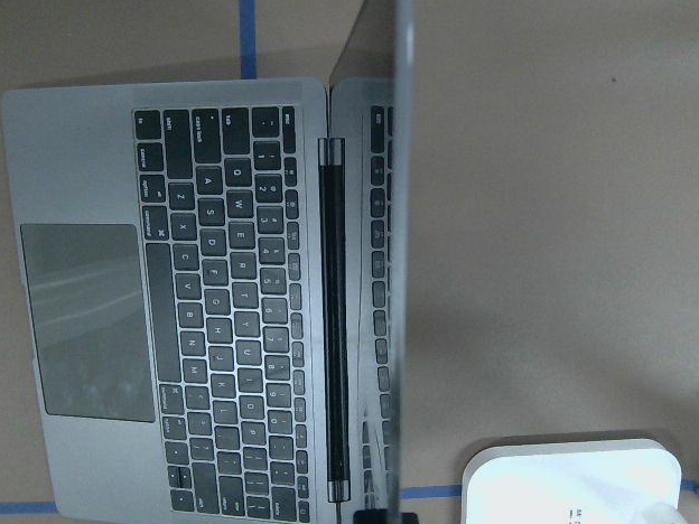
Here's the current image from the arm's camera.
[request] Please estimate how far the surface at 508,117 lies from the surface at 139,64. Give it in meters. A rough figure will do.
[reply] Approx. 0.22 meters.
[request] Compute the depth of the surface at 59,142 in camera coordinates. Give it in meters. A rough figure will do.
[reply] Approx. 0.31 meters.
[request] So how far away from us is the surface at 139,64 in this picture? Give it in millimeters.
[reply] Approx. 305 millimeters.
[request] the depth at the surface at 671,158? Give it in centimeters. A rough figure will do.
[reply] Approx. 33 centimeters.
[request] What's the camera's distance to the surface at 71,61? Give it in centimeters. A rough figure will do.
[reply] Approx. 30 centimeters.
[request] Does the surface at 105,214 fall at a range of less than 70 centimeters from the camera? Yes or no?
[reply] Yes.
